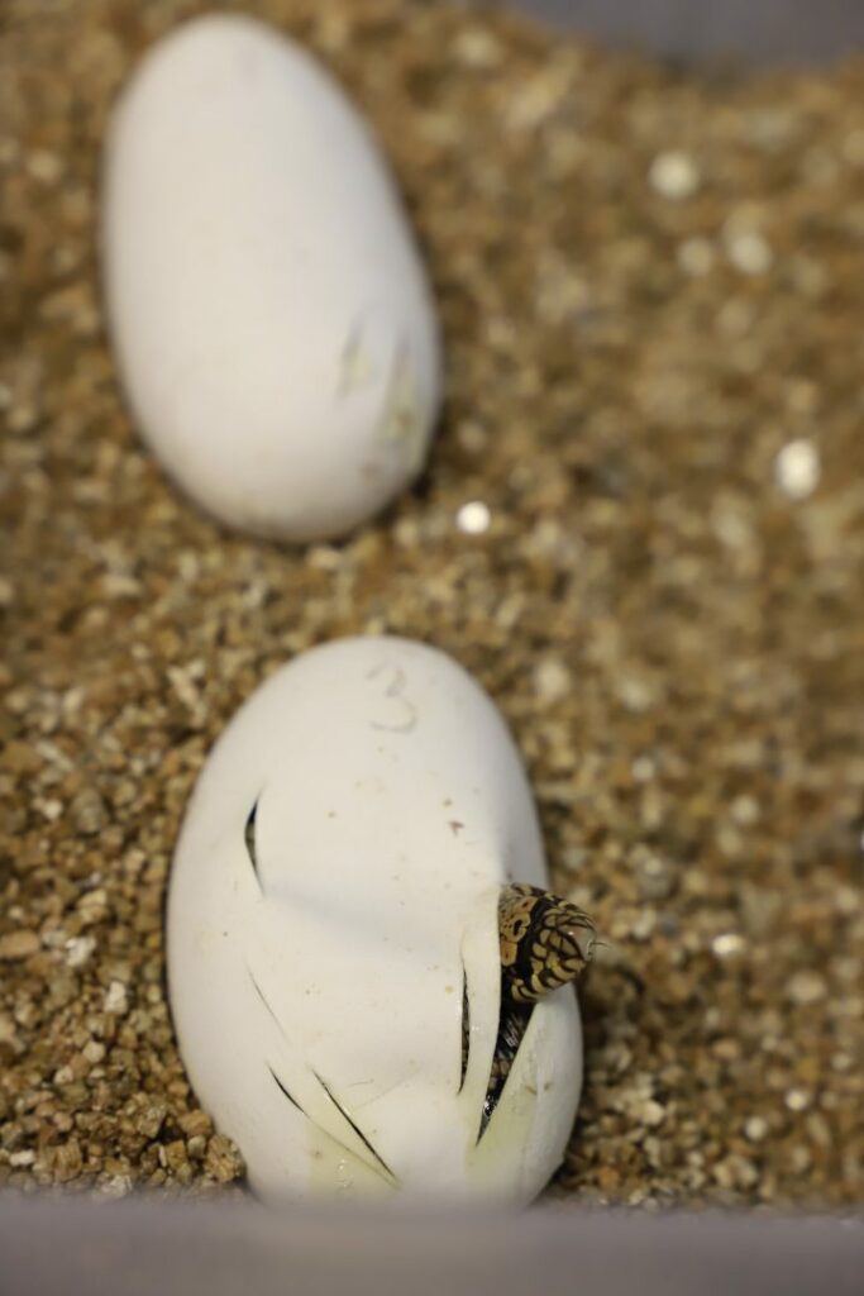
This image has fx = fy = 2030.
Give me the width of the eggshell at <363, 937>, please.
5.6 cm
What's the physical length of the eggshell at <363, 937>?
8.1 cm
